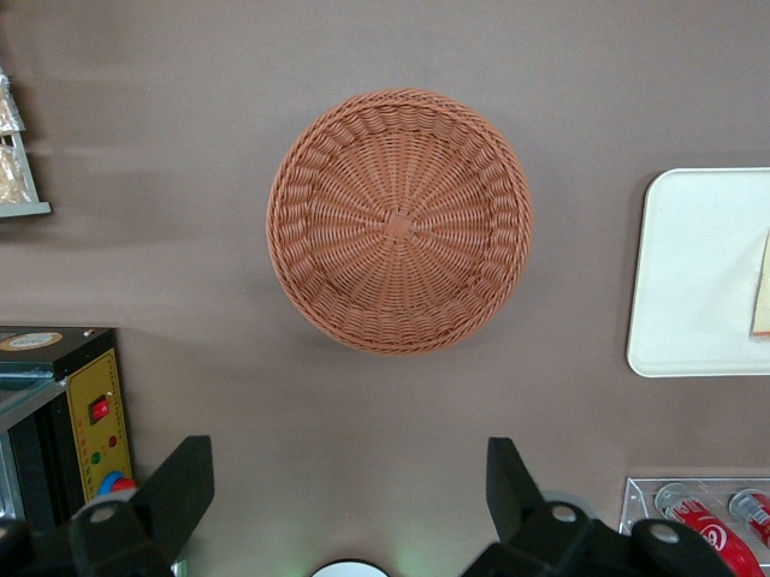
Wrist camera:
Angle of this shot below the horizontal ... 76°
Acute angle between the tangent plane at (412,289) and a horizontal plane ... 0°
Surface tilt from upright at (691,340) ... 90°
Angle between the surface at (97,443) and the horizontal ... 90°
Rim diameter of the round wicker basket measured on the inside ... 27 cm
